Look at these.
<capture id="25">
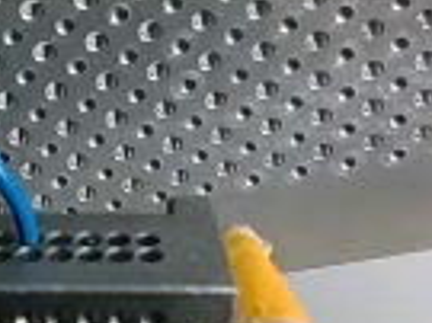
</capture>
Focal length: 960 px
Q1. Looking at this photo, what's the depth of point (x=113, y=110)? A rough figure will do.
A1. Around 15 in.

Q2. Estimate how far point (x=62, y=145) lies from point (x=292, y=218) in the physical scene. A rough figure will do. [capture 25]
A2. Around 4 in.

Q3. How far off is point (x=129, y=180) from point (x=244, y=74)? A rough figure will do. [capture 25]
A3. Around 3 in.

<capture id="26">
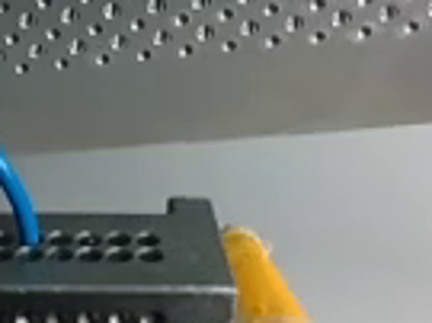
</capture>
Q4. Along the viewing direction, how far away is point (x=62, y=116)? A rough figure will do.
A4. Around 19 in.

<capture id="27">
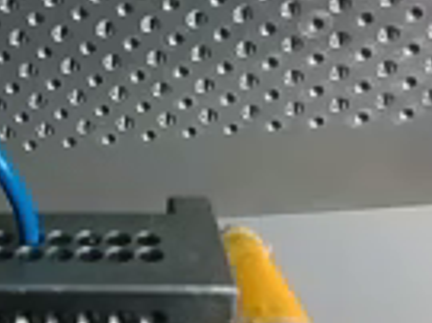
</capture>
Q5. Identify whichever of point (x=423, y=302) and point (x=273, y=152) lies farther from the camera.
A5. Point (x=423, y=302).

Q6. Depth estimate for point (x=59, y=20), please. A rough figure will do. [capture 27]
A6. Around 16 in.

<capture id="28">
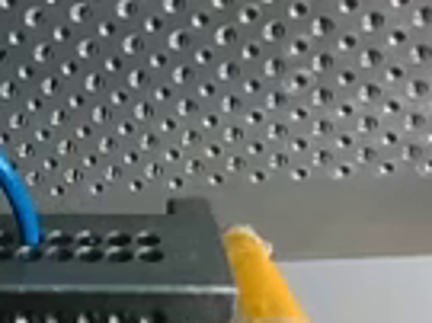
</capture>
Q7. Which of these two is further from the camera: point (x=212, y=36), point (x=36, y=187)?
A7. Point (x=36, y=187).

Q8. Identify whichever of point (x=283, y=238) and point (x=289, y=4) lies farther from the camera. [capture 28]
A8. Point (x=283, y=238).

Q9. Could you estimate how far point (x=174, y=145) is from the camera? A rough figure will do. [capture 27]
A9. Around 19 in.

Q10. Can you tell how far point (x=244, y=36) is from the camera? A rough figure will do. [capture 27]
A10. Around 17 in.

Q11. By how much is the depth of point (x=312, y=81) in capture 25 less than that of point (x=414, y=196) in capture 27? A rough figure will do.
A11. 5 in.

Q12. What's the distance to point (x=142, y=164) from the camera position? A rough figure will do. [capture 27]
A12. Around 19 in.

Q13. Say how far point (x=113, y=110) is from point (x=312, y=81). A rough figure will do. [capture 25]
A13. Around 3 in.

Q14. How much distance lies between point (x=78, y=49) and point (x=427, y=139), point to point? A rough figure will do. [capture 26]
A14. Around 19 in.

